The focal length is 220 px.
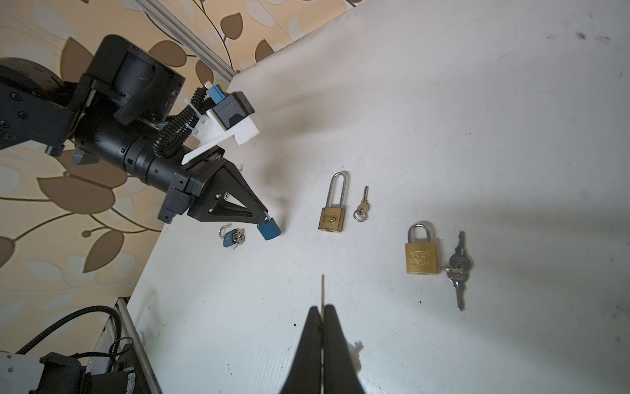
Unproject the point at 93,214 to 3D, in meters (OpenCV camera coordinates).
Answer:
(-0.594, 0.057, 0.569)

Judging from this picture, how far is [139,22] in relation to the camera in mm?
621

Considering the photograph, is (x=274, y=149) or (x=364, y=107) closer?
(x=364, y=107)

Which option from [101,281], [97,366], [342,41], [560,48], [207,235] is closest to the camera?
[560,48]

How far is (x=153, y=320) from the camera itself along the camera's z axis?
456 millimetres

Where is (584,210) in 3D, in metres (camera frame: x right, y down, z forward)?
(0.177, 0.013, 0.149)

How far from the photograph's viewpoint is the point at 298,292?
0.263m

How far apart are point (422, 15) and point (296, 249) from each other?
0.353 m

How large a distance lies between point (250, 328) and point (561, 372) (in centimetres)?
29.2

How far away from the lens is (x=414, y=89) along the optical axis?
0.273 metres

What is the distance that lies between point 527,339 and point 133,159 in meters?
0.368

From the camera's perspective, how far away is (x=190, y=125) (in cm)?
23.2

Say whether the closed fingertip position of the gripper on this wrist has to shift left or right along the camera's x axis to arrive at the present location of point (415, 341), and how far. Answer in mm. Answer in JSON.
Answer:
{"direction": "right", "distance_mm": 75}

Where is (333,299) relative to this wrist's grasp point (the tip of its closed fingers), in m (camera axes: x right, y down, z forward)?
(0.012, 0.057, 0.139)

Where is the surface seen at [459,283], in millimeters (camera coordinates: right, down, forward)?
(107, 69, 175)

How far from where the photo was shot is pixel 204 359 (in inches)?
12.60

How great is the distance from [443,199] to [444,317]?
0.093 m

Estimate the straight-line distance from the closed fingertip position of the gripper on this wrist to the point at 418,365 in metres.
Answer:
0.132

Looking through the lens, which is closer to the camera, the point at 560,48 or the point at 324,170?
the point at 560,48

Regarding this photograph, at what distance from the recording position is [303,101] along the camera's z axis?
42.1 centimetres

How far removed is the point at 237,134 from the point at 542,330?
28.8 centimetres

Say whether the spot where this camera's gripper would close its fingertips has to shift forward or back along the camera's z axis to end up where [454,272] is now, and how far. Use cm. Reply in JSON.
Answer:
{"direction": "forward", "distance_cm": 8.4}

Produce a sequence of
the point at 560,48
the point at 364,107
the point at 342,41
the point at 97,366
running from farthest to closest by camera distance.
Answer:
the point at 97,366
the point at 342,41
the point at 364,107
the point at 560,48

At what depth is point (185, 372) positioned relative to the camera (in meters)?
0.333

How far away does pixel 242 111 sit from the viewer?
0.750 ft

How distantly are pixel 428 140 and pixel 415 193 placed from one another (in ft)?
0.190

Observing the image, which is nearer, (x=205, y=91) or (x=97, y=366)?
(x=205, y=91)
